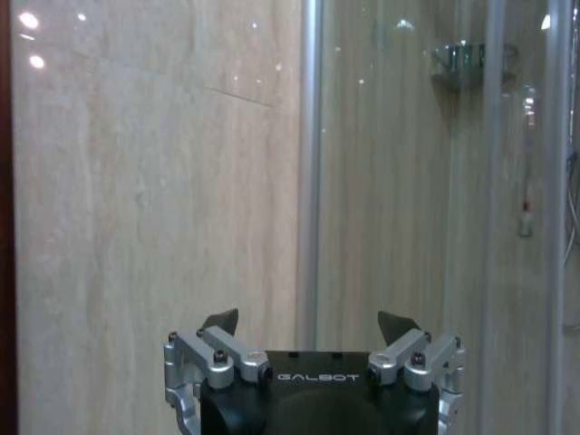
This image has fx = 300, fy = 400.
Say how far the surface at (x=4, y=181) is from the surface at (x=528, y=244).
A) 121.7 cm
B) 38.9 cm
C) 68.8 cm
D) 22.0 cm
=> C)
The enclosure at pixel (x=311, y=173) to the surface at (x=210, y=38), how far?
A) 62.0 cm
B) 278.7 cm
C) 29.2 cm
D) 131.5 cm
=> C)
How far do you reckon the surface at (x=169, y=277) is from the surface at (x=395, y=109)?
A) 47.2 cm
B) 80.2 cm
C) 136.5 cm
D) 27.7 cm
=> A)
The surface at (x=305, y=316) and the surface at (x=157, y=152): distance?
A) 15.1 cm
B) 40.7 cm
C) 24.8 cm
=> B)
Find the depth of the surface at (x=157, y=152).
A) 79.8 cm
B) 49.6 cm
=> B)
From where the camera is, is the enclosure at pixel (x=311, y=173) the more distant one compared to the surface at (x=395, y=109)?
A) No
B) Yes
=> B)
What's the depth of the surface at (x=210, y=38) in this frame?
A) 27.1 cm
B) 109.9 cm
C) 13.5 cm
D) 54.6 cm
=> D)
distance camera the surface at (x=169, y=277)
A) 51.9 cm
B) 33.4 cm
=> A)
